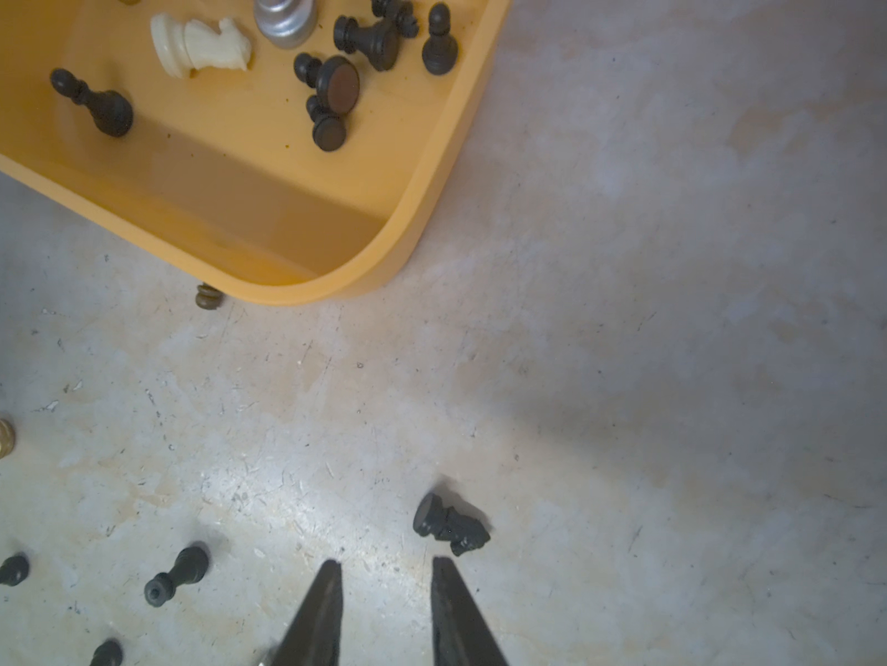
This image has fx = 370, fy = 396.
Question: Give the straight-line distance between the black pawn at <112, 109> and the tool tip. Use cm.
Answer: 24.0

